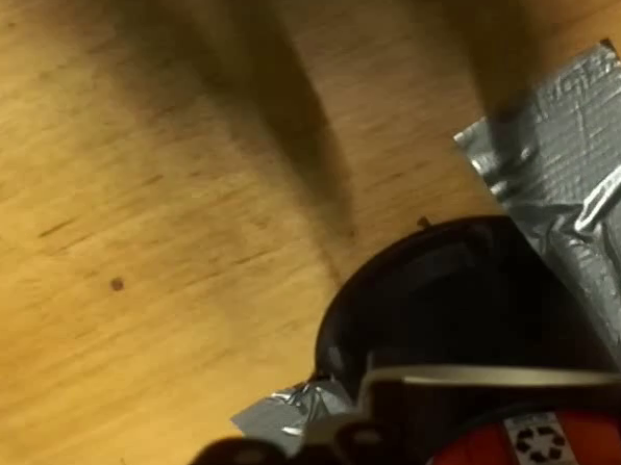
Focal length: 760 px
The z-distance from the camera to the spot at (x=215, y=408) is 0.266 metres.
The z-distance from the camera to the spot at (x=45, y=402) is 0.258 metres.
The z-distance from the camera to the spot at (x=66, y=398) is 0.257 metres.
